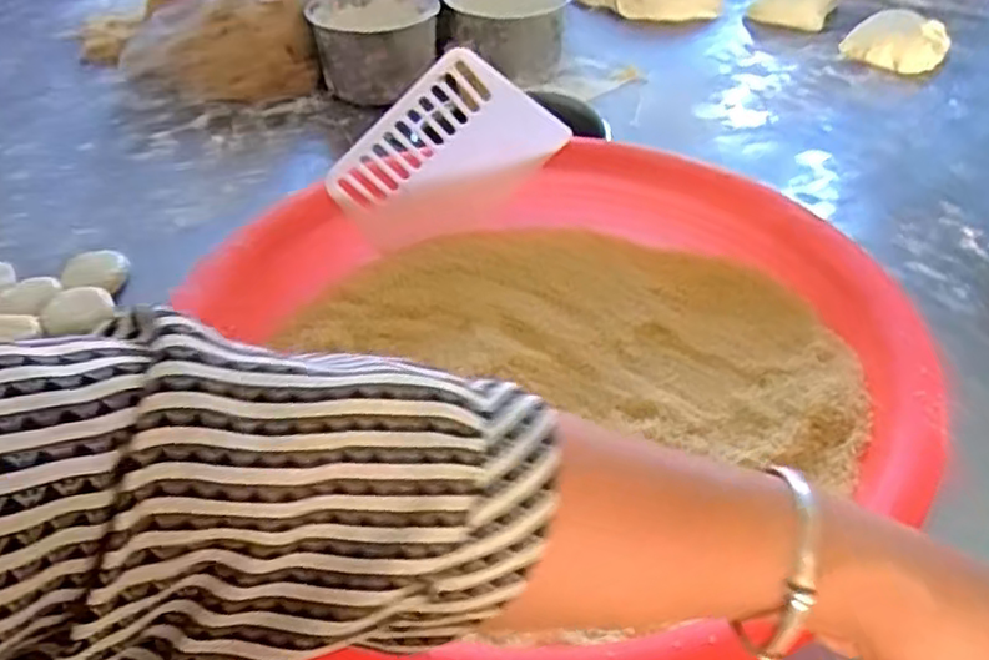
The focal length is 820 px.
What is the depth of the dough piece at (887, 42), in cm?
102.2
